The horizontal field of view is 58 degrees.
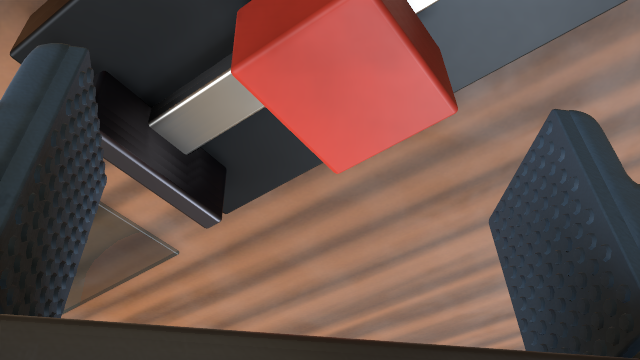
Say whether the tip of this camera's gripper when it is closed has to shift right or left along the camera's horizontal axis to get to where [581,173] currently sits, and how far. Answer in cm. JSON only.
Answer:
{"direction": "right", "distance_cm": 5.0}

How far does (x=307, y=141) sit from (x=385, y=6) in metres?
0.052

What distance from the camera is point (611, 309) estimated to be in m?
0.097

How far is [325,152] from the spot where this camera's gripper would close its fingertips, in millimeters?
63

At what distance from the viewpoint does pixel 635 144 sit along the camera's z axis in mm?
303

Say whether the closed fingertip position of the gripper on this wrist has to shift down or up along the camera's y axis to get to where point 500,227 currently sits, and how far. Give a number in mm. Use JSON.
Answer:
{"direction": "down", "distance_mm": 19}

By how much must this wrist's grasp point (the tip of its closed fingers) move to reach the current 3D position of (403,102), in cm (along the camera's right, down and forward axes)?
(2.6, -1.6, 4.8)

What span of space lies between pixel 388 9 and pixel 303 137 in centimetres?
5.1

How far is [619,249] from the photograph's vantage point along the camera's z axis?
0.098 meters

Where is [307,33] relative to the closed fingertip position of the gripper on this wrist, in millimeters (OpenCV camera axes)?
(-3, -33, 29)

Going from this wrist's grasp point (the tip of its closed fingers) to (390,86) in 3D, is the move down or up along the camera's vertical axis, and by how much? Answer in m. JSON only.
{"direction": "up", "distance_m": 0.021}

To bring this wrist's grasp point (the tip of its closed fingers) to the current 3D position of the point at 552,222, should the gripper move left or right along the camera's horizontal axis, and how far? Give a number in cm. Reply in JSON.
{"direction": "right", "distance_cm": 4.8}

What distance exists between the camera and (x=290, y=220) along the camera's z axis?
1.108ft

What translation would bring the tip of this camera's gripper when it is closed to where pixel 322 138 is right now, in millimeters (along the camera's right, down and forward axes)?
(1, -6, 58)

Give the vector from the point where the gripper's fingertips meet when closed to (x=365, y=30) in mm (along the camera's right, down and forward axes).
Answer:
(13, -34, 29)

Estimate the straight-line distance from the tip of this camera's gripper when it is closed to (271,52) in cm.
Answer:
4.6

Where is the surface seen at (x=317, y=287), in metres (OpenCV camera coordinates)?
(-0.002, 0.072, 0.391)

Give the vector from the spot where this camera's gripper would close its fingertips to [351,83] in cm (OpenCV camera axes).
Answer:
(1.0, -2.1, 4.2)

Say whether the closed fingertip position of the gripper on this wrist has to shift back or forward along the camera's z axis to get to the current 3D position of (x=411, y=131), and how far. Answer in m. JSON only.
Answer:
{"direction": "forward", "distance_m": 0.057}

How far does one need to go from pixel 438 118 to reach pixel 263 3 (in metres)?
0.066
